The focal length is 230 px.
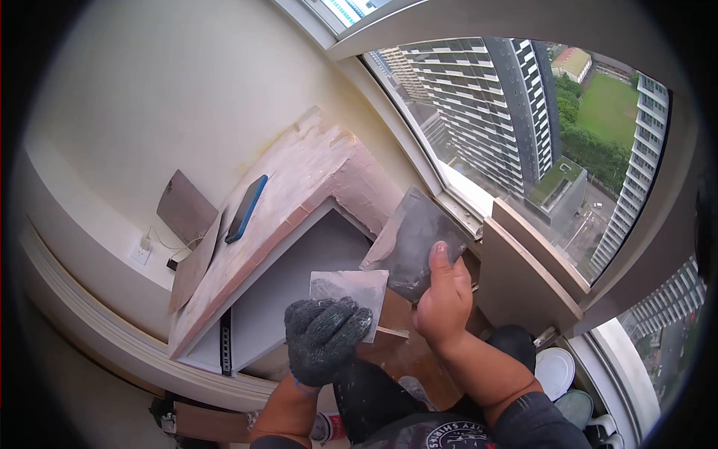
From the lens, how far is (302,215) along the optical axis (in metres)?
0.318

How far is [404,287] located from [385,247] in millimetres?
54

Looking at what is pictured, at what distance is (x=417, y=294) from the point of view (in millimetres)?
260

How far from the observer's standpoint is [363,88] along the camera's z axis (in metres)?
0.623

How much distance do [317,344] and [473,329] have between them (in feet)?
2.543

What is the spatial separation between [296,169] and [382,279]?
0.254 meters

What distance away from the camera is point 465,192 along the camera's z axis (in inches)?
57.90

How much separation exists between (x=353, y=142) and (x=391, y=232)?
0.470ft

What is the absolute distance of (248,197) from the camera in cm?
47.2

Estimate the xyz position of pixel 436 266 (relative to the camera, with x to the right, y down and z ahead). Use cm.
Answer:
(7.4, 4.1, 22.6)

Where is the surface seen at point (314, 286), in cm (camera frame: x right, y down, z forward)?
(-7.1, 8.7, 31.7)

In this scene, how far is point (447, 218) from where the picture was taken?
0.233 meters

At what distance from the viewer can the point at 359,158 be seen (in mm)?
313

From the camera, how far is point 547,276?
0.335 meters

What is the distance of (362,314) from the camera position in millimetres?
250

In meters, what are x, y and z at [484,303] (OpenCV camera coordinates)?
(0.439, 0.280, 0.723)
